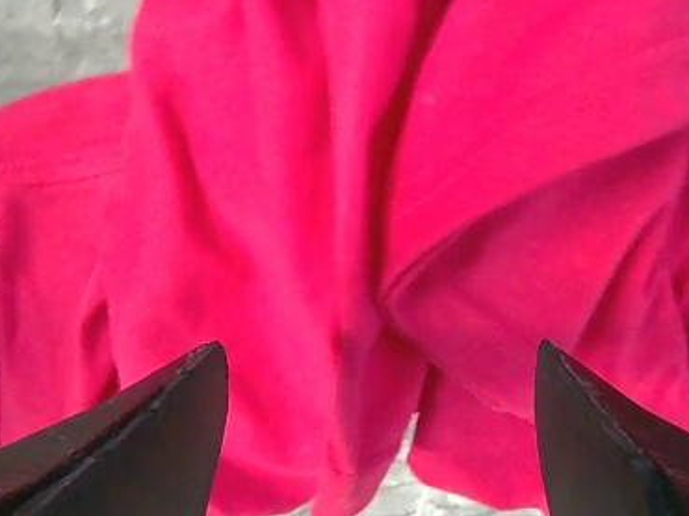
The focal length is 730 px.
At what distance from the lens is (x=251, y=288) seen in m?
0.21

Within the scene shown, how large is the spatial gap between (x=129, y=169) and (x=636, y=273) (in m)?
0.14

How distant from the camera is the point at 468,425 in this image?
0.21 metres

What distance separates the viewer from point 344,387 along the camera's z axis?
0.17m

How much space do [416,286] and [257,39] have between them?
0.07 metres

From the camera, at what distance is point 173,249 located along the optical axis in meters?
0.21

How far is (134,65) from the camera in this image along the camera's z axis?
0.684 feet

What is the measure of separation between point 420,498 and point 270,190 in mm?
131

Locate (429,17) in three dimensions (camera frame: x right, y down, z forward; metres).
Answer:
(0.020, -0.055, 0.166)

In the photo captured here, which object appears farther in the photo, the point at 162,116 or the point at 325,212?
the point at 162,116

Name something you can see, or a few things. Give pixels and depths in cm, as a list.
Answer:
- magenta t-shirt (500, 112): 15.3 cm

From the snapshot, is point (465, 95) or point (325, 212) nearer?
point (465, 95)

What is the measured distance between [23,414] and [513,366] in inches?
7.90

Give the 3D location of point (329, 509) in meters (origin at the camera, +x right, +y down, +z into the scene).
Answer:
(-0.004, 0.064, 0.185)

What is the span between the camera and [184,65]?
0.662 feet

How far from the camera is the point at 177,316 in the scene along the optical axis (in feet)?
0.72

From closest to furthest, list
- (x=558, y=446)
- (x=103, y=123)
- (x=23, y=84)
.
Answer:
(x=558, y=446) → (x=103, y=123) → (x=23, y=84)

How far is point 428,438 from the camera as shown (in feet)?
0.69
